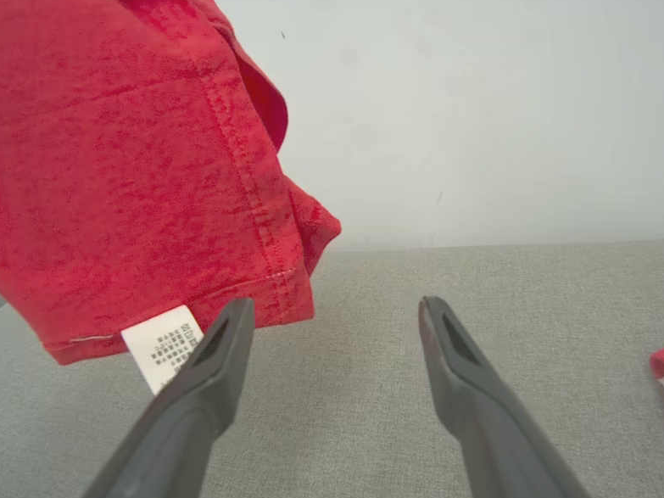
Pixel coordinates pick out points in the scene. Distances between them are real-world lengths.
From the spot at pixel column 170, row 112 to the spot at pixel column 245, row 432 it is 226 mm.
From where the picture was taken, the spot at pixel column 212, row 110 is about 154 mm away.
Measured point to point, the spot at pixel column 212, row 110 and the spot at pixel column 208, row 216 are 39 mm apart.
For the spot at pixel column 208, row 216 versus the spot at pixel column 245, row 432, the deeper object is the spot at pixel column 245, row 432.
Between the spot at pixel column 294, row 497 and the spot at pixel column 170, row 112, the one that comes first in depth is the spot at pixel column 170, row 112.
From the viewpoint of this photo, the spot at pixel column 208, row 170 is 156 mm away.
